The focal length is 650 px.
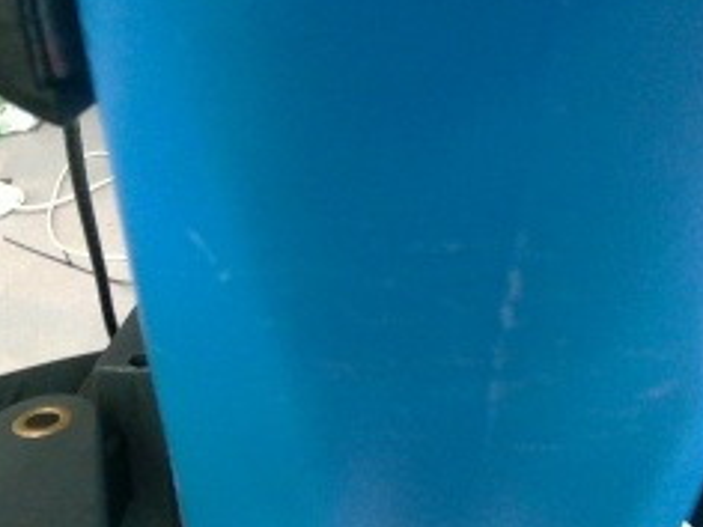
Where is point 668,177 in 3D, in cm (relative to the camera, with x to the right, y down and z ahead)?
(2.0, -0.5, 4.2)

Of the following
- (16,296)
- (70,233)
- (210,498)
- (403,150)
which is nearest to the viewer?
(403,150)

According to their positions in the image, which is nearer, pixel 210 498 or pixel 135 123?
pixel 135 123

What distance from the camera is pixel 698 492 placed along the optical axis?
2.80 inches

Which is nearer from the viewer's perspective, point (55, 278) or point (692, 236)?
point (692, 236)

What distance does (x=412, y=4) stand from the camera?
3.5 cm

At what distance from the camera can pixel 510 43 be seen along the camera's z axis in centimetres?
3.6

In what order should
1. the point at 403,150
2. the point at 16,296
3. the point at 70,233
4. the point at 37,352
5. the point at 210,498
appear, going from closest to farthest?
the point at 403,150, the point at 210,498, the point at 37,352, the point at 16,296, the point at 70,233

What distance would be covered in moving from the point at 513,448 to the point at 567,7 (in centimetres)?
3.5

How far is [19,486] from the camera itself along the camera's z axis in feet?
0.20

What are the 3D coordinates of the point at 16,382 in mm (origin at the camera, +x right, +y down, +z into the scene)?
(-240, 85, 449)

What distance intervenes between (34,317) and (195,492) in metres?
1.41

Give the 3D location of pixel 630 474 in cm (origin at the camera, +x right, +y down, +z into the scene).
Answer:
(2.5, 1.9, 5.9)

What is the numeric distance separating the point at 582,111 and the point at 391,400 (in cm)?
2.5

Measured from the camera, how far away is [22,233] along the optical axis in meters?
1.54

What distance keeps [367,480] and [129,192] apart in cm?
3.1

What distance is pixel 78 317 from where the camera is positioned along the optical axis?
131.2 centimetres

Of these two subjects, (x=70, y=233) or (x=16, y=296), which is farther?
(x=70, y=233)

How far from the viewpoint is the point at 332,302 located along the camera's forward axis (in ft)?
0.15

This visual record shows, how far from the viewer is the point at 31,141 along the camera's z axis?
1906 millimetres

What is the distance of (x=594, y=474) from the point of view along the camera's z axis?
0.190 feet
